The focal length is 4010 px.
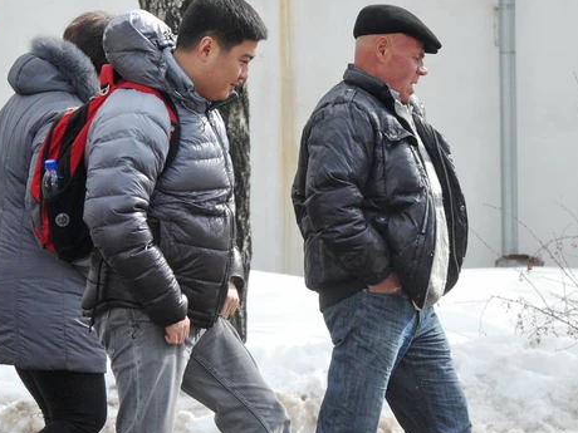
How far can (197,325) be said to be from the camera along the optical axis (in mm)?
11470

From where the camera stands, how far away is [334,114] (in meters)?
12.5

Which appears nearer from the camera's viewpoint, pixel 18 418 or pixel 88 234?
pixel 88 234

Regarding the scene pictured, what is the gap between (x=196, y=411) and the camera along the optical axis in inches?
758

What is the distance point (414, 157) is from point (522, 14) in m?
22.3

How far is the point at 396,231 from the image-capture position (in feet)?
40.8

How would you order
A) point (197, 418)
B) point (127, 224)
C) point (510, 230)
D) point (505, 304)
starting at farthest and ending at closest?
point (510, 230), point (505, 304), point (197, 418), point (127, 224)

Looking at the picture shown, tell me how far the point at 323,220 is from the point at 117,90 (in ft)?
4.11

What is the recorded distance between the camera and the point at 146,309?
438 inches

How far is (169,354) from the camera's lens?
446 inches

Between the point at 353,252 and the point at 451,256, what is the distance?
88cm

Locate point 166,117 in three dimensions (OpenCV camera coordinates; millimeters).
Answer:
(-344, -278, 11243)

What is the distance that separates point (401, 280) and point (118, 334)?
144cm

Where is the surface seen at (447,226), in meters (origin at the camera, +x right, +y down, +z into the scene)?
(0.52, 0.03, 13.06)

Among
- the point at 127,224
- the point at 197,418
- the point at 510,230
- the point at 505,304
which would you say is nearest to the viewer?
the point at 127,224

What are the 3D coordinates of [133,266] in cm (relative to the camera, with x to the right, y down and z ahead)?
(-42, 14, 1094)

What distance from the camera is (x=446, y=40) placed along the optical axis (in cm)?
3448

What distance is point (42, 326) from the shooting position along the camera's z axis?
38.9 feet

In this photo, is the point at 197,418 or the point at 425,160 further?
the point at 197,418

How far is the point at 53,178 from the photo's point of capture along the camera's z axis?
11396 mm

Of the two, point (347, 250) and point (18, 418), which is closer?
point (347, 250)

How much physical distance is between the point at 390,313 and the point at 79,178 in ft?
4.98

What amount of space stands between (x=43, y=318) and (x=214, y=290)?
27.3 inches
